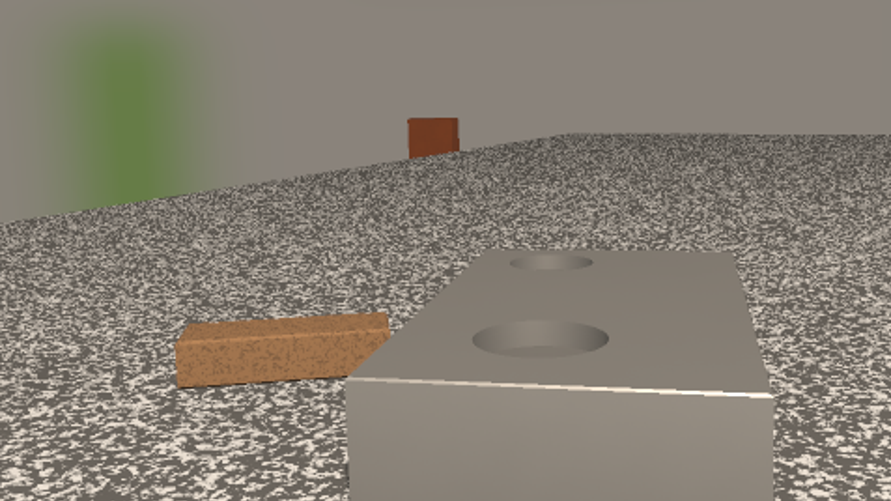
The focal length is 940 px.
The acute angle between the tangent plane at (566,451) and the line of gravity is 0°.
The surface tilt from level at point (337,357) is 90°.
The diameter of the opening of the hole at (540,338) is 3.1 centimetres.
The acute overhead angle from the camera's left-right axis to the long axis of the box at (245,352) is 6°.
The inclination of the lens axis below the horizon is 10°.
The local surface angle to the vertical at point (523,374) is 89°.
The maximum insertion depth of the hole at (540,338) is 0.6 centimetres.
